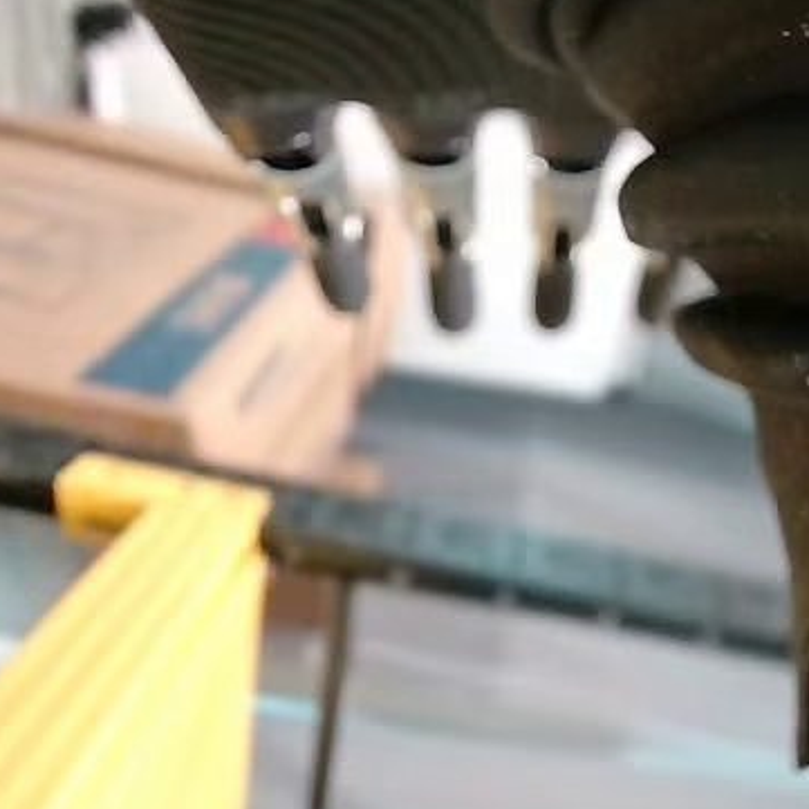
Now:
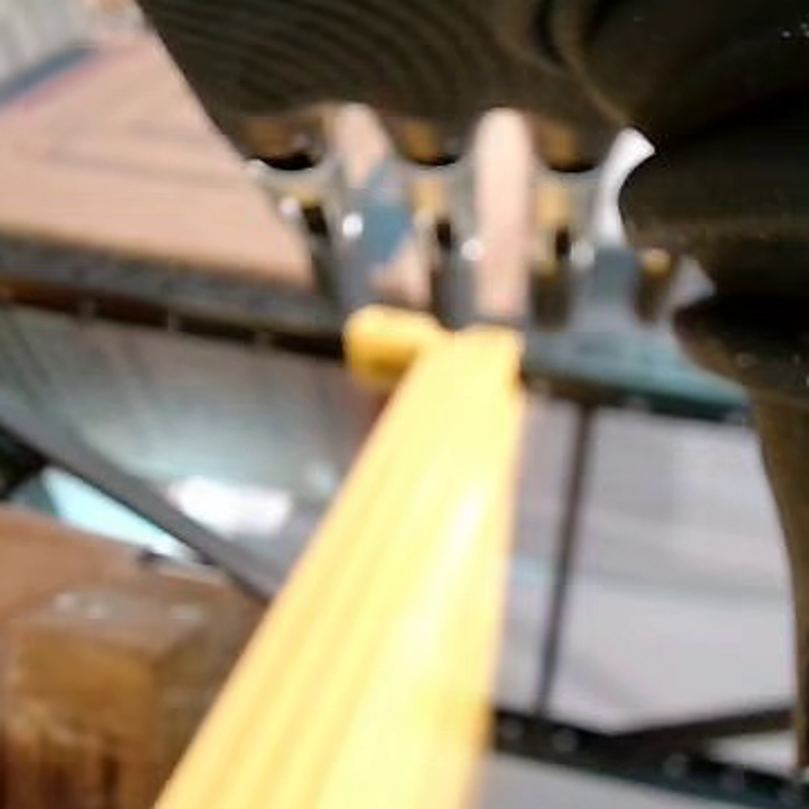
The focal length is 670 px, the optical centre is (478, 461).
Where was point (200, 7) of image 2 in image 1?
on the gripper
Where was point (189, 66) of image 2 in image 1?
on the gripper
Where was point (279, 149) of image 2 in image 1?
on the gripper
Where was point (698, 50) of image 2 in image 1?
on the gripper
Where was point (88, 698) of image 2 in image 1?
out of view
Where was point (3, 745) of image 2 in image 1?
out of view
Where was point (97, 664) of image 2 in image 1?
out of view
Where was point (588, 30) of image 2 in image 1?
on the gripper
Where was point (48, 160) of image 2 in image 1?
out of view
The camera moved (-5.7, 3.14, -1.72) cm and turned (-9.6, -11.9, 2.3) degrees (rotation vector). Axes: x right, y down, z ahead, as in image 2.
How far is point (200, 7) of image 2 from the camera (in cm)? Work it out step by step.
Match in image 1: it moves with the camera, so can't triangulate
Estimated depth: about 7.5 cm
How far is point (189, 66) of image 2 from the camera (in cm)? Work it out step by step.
Match in image 1: it moves with the camera, so can't triangulate
Estimated depth: about 8.7 cm
